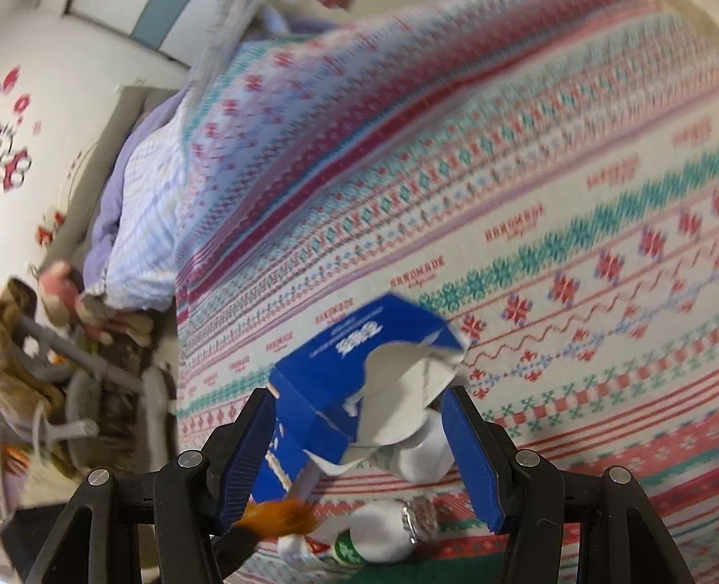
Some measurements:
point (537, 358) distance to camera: 0.15 m
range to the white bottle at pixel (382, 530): 0.14 m
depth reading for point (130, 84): 1.60 m
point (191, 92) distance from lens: 0.23 m
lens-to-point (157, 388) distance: 1.17 m
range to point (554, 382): 0.14 m
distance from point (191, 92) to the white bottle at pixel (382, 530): 0.36 m
